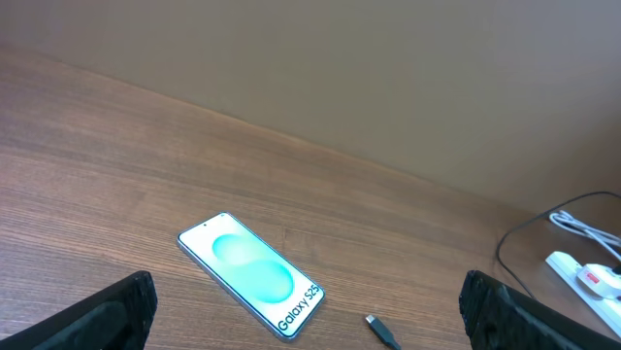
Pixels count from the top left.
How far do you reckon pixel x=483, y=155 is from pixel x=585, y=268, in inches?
approx. 10.9 in
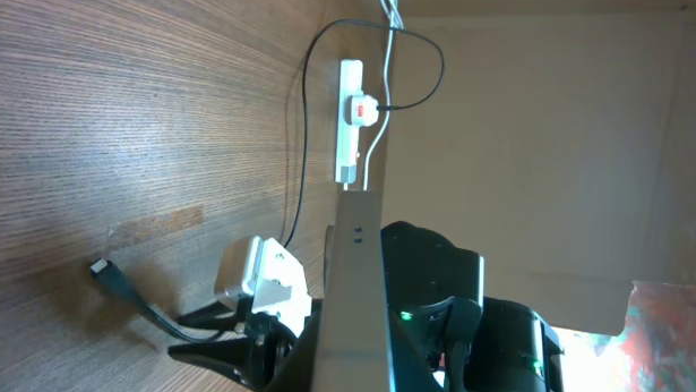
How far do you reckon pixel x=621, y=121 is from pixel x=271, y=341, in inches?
approx. 37.5 in
